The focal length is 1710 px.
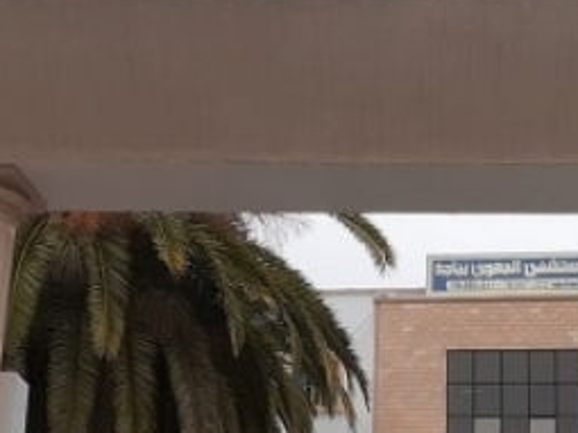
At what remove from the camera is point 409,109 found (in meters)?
10.9

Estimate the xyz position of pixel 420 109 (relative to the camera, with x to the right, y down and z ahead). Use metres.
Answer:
(0.83, -0.68, 10.86)

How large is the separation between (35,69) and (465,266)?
1078 inches

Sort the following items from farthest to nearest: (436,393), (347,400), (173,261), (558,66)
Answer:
(436,393)
(347,400)
(173,261)
(558,66)

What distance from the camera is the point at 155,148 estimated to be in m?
11.3

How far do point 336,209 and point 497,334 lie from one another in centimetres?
2479

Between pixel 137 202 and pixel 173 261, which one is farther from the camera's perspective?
pixel 173 261

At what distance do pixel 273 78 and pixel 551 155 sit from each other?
6.06 feet

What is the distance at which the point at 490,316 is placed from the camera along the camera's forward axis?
3644cm

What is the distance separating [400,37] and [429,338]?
86.2ft

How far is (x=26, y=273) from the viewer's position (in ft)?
58.5

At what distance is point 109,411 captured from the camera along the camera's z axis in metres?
18.8

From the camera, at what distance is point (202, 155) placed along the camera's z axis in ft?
37.0

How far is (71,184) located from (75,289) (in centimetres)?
713

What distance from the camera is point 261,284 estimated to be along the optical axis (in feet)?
61.7

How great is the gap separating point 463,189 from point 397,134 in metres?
0.74

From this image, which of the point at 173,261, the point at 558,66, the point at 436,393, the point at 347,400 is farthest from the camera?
the point at 436,393

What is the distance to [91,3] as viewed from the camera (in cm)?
1057

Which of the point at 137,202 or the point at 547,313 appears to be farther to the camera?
the point at 547,313

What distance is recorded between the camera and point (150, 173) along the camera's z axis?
11.5 metres

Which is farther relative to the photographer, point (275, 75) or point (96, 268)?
point (96, 268)

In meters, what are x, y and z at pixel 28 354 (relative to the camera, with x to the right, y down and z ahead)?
(-2.75, 1.48, 18.70)

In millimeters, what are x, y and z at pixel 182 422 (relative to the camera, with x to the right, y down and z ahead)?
(-1112, 2180, 18313)
